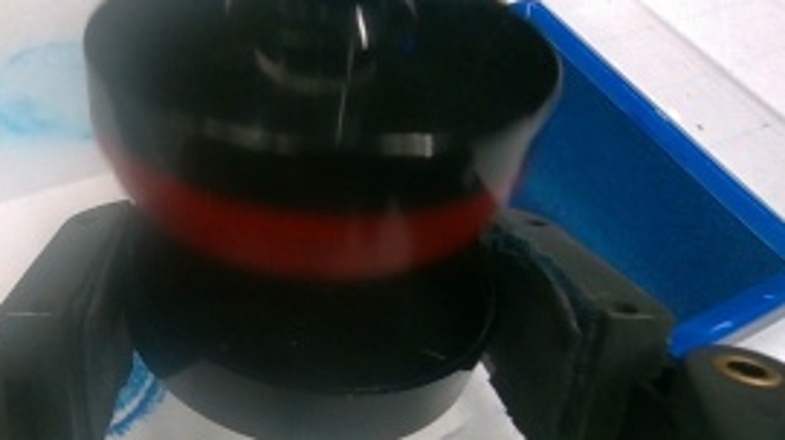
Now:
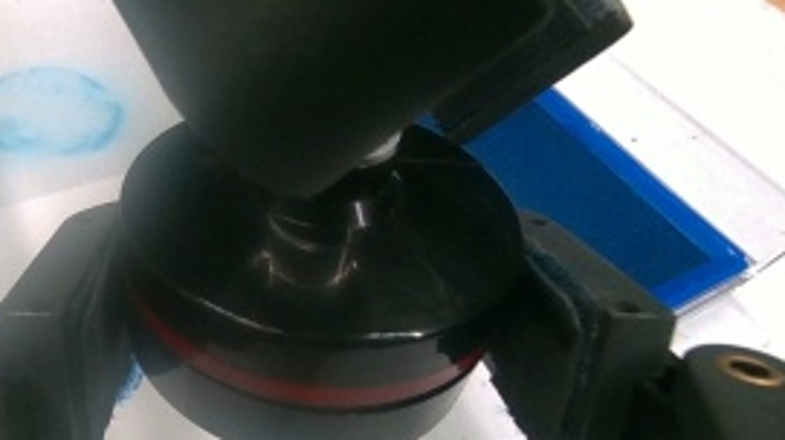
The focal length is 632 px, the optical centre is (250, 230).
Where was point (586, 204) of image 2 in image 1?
[651, 202]
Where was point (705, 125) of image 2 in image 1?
[779, 111]
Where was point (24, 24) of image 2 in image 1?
out of view
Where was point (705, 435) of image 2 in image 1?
on the gripper
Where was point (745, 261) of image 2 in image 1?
out of view
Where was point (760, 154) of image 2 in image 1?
out of view
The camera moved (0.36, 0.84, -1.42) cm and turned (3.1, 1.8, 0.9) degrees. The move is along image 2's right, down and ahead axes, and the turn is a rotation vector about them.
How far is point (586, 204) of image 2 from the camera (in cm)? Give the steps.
Same point in image 1: (651, 202)
Lens distortion: small
Corrected for the turn = (651, 202) rotated by (-3.1, -1.8, -0.9) degrees = (623, 230)
Shift in x = 623 - 586 = 37 px
Pixels from centre = 623 - 250 = 373 px
Depth = (focal length * move right - pixels from centre * move ahead) / shift = (632 * 0.36 - 373 * (-1.42)) / 37 = (227.52 - (-529.66)) / 37 = 757.18 / 37 = 20.5 cm
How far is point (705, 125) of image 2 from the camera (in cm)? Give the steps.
Same point in image 1: (779, 111)
Lens distortion: small
Corrected for the turn = (779, 111) rotated by (-3.1, -1.8, -0.9) degrees = (740, 141)
Shift in x = 740 - 705 = 35 px
Pixels from centre = 740 - 250 = 490 px
Depth = (focal length * move right - pixels from centre * move ahead) / shift = (632 * 0.36 - 490 * (-1.42)) / 35 = (227.52 - (-695.8)) / 35 = 923.32 / 35 = 26.4 cm
